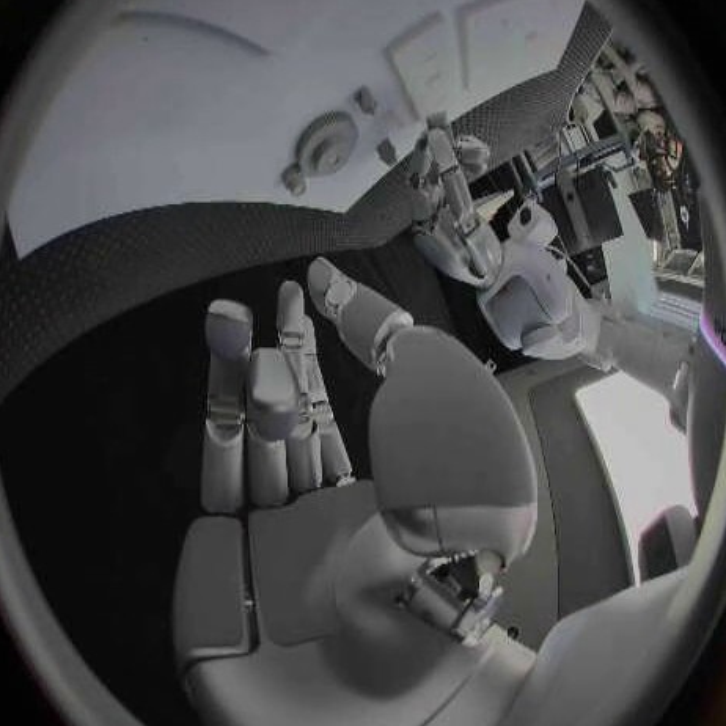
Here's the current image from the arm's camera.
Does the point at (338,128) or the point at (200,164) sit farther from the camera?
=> Looks like the point at (338,128).
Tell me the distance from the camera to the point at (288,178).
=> I'd estimate 0.161 m.
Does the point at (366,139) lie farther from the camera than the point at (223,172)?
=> Yes.
